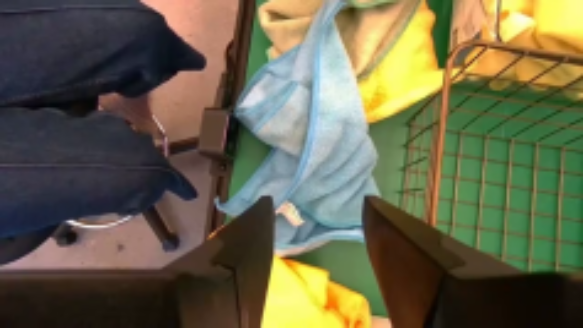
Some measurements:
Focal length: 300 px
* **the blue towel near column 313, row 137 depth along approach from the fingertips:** 13.8 cm
